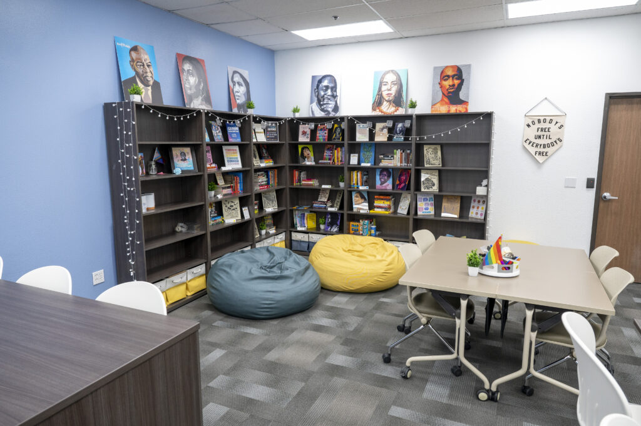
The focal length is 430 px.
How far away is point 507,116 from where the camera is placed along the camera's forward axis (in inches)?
210

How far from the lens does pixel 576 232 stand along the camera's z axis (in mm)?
5223

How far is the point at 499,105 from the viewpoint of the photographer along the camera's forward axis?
5352mm

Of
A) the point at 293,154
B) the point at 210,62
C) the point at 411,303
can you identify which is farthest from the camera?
the point at 293,154

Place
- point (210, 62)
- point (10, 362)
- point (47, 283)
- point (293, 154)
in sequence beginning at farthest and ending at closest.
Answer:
point (293, 154), point (210, 62), point (47, 283), point (10, 362)

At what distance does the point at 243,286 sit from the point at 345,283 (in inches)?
46.8

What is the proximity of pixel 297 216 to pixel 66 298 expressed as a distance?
14.3ft

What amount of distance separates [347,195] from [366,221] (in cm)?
45

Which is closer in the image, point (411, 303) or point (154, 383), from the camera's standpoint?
point (154, 383)

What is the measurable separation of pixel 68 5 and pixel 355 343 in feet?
11.9

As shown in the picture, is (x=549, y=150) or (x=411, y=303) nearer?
(x=411, y=303)

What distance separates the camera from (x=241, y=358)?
3.33 m

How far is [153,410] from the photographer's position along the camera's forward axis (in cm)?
168

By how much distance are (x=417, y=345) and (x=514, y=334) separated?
928 mm

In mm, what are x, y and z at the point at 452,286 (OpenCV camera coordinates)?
(857, 474, 2811)

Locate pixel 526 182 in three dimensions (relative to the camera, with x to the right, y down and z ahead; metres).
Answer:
(2.53, -0.38, 5.35)

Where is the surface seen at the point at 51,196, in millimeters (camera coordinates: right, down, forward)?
(-2192, -138, 3537)

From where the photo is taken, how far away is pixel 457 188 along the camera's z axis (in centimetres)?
566

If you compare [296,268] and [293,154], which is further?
[293,154]

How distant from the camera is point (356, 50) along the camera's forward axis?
5.96 meters

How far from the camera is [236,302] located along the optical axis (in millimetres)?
4016

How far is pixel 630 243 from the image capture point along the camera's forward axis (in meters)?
5.07

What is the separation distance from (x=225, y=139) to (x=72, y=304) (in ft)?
11.1
